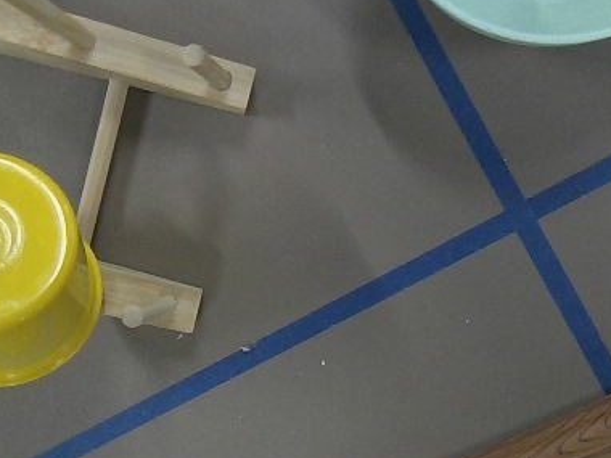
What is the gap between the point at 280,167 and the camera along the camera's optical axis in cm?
34.0

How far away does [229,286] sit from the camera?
34.3 centimetres

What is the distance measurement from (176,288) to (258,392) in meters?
0.062

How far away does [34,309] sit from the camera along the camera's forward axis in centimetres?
24.5

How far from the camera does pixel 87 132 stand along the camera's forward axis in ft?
1.154

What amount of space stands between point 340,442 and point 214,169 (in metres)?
0.137

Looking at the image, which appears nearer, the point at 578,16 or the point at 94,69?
the point at 578,16

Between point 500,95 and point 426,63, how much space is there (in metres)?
0.035

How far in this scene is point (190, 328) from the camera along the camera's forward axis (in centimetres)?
32.8

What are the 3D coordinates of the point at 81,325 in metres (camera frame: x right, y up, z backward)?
(-0.090, -0.039, -0.302)

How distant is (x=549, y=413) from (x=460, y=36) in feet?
0.558

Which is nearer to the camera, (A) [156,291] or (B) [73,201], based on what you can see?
(A) [156,291]

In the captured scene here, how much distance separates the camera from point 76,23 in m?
0.300

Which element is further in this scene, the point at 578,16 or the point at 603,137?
the point at 603,137

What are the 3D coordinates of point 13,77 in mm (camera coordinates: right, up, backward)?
(-138, 71, -357)

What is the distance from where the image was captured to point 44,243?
0.827ft

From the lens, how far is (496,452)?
31.8 centimetres

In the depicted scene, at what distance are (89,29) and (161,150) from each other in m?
0.062

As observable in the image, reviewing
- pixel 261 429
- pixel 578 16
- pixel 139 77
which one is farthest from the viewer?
pixel 261 429

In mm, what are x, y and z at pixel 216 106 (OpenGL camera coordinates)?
(-40, 55, -340)

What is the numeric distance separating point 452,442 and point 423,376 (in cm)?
3.2

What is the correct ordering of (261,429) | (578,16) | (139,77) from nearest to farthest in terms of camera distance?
(578,16) < (139,77) < (261,429)

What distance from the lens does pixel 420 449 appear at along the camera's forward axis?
0.330 meters
